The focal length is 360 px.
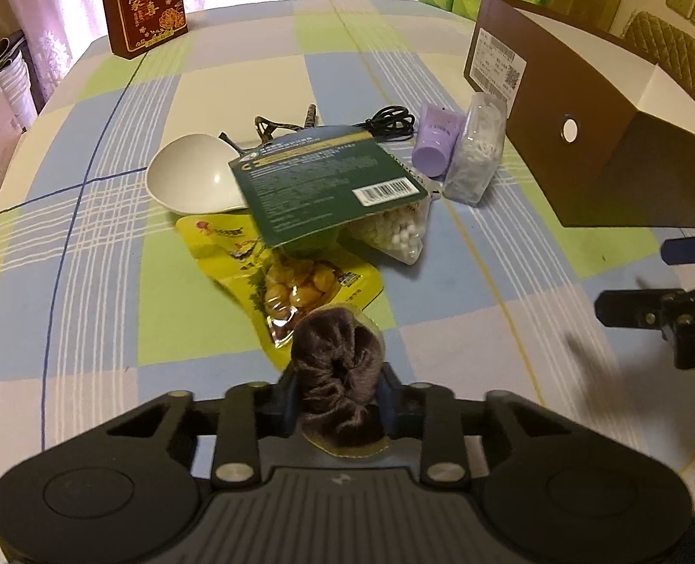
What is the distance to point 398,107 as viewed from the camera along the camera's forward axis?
0.957ft

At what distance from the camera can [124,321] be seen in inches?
7.35

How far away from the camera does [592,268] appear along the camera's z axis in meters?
0.233

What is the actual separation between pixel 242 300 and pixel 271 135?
0.171 metres

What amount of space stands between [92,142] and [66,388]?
0.246 meters

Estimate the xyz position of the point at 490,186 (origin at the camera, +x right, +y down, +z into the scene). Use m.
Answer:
(0.116, -0.078, 0.269)

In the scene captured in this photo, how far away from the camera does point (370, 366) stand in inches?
5.32

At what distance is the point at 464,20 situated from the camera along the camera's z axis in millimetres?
513

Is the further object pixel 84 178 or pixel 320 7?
pixel 320 7

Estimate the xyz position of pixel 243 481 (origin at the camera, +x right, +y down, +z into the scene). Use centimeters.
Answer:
(-1.9, 3.7, 5.8)

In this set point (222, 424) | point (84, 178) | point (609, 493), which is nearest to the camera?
point (609, 493)

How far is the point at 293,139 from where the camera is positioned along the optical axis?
21.4 cm

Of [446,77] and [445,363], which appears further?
[446,77]

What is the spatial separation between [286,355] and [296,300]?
1.15 inches

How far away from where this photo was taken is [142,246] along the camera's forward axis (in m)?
0.216

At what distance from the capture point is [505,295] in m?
0.214

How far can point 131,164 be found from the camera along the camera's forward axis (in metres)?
0.258

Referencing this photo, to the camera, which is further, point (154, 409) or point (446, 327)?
point (446, 327)

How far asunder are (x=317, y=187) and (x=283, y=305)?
0.063 meters

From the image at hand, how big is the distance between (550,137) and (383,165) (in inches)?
6.67

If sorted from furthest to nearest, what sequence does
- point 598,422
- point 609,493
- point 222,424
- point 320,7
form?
point 320,7, point 598,422, point 222,424, point 609,493

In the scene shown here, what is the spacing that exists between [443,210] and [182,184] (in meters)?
0.184

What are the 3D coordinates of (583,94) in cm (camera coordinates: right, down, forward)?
(17.2, -13.7, 19.5)
